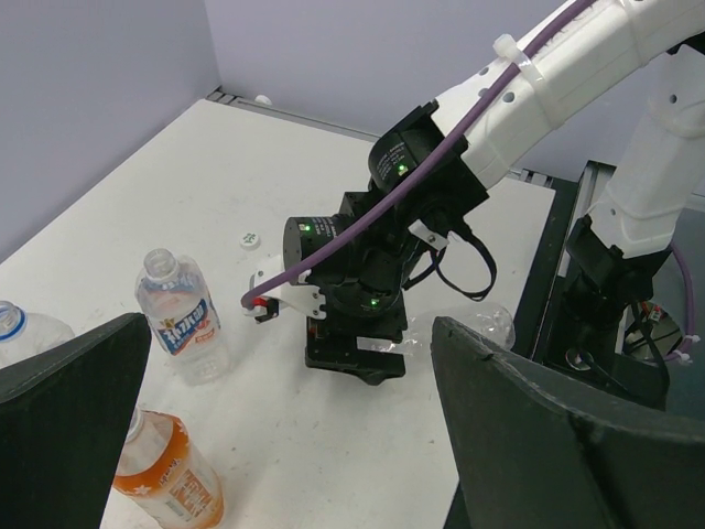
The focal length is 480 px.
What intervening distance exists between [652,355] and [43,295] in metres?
0.783

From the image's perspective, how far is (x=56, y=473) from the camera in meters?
0.089

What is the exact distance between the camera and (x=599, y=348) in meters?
0.584

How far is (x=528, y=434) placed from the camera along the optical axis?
0.291ft

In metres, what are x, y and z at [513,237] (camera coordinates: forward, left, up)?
(0.713, -0.230, 0.039)

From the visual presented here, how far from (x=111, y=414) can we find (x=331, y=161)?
745mm

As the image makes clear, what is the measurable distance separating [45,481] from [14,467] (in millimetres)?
12

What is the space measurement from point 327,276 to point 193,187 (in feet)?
1.591

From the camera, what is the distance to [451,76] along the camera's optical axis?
2.635 ft

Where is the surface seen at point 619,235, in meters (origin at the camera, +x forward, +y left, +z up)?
(0.490, -0.259, 0.028)

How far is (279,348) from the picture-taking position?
58.1cm

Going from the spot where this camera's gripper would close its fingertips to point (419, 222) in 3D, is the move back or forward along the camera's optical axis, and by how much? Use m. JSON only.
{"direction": "forward", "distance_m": 0.211}

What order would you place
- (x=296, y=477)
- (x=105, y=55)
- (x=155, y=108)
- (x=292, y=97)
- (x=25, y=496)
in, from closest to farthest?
(x=25, y=496) < (x=296, y=477) < (x=105, y=55) < (x=155, y=108) < (x=292, y=97)

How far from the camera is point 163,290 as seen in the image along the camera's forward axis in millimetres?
425

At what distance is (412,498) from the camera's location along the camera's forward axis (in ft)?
1.557

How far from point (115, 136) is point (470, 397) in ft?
2.806

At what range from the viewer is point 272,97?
985mm

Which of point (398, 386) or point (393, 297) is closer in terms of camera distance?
point (393, 297)

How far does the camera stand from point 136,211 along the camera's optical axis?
0.743m

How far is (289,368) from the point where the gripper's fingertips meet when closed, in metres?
0.434

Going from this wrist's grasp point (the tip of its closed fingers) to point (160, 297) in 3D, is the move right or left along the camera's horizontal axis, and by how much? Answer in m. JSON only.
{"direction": "left", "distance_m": 0.158}

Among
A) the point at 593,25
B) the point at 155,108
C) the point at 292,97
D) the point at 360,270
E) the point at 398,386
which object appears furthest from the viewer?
the point at 292,97

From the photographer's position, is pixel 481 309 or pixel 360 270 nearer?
pixel 360 270

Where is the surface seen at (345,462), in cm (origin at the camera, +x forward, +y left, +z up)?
(49.5, 0.8, -20.6)

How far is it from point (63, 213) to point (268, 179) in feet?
1.121

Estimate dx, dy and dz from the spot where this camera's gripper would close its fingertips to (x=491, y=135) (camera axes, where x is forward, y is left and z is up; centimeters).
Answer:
(19.8, -11.7, 10.9)

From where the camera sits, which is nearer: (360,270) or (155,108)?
(360,270)
